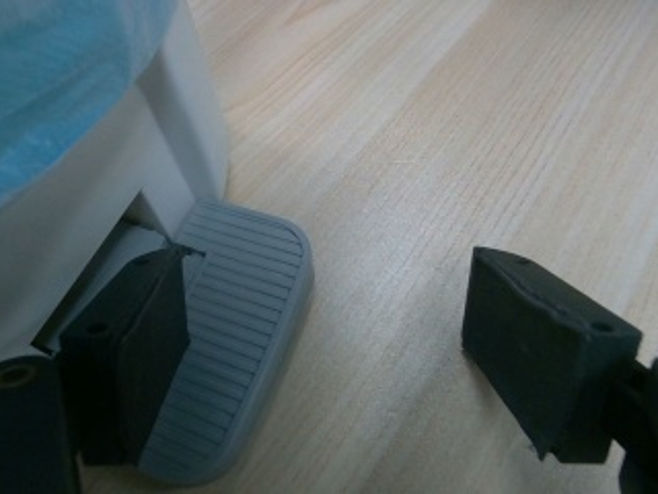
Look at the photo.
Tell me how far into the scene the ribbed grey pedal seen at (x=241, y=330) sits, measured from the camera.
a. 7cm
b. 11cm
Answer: b.
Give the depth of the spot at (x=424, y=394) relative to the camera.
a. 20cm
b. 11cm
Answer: b.
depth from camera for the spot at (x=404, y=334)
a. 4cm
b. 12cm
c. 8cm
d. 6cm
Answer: b.
